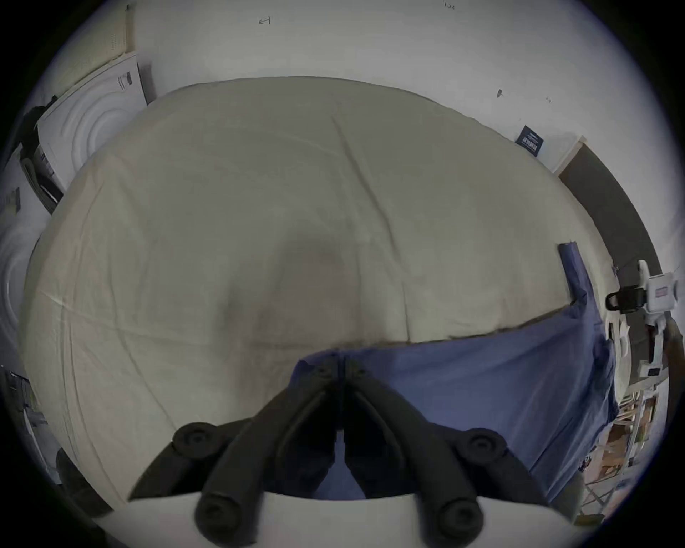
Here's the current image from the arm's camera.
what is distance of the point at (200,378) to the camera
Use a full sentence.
The point at (200,378) appears at a camera distance of 10 centimetres.
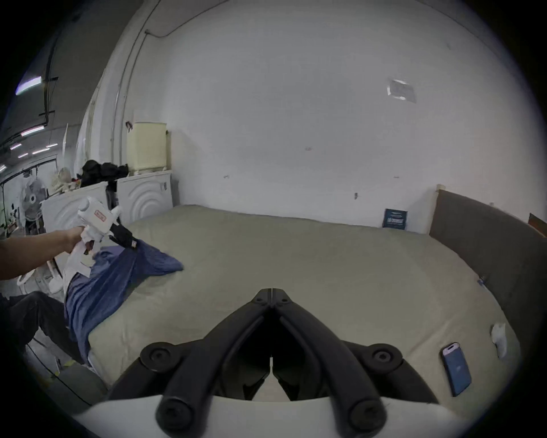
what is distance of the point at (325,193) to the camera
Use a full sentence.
The point at (325,193) appears at a camera distance of 104 centimetres.
